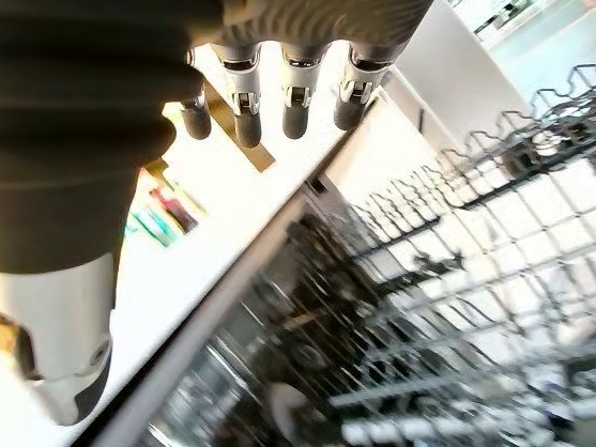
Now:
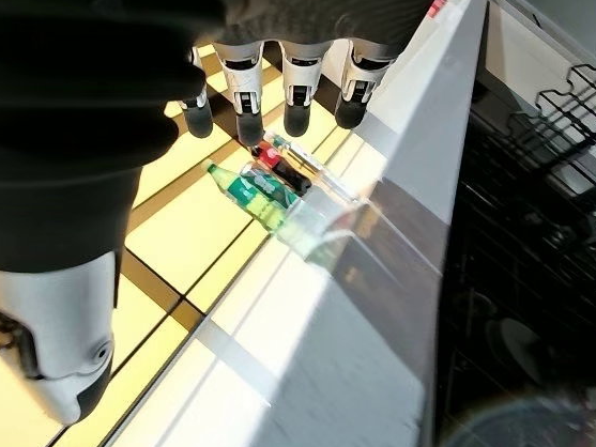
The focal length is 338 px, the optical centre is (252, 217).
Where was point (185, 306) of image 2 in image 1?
hidden
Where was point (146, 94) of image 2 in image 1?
on the gripper
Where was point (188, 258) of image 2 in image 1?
hidden
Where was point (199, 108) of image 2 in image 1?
on the gripper
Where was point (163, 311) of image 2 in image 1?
hidden
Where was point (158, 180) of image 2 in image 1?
hidden
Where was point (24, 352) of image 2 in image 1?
on the gripper
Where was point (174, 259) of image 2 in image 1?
hidden
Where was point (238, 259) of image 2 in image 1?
hidden
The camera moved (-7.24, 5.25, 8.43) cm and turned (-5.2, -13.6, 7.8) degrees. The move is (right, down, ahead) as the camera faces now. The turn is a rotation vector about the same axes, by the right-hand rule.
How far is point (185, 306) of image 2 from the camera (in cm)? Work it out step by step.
Match in image 1: hidden, so can't triangulate
Estimated depth ~ 60.5 cm
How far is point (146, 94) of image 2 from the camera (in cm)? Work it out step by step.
Match in image 1: it moves with the camera, so can't triangulate
Estimated depth ~ 5.6 cm
